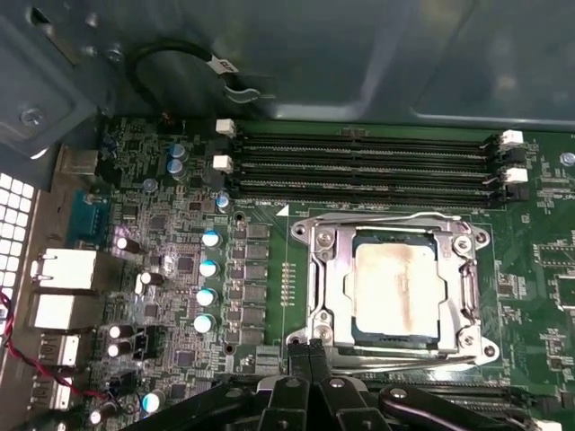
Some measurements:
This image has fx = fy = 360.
- What's the camera's distance to the surface at 544,125?
- 7.6 inches.
- Tell me the distance between the camera and the surface at 421,213.
- 7.2 inches.
- how far away is the surface at 35,211 from the camera in this shot
- 6.0 inches.
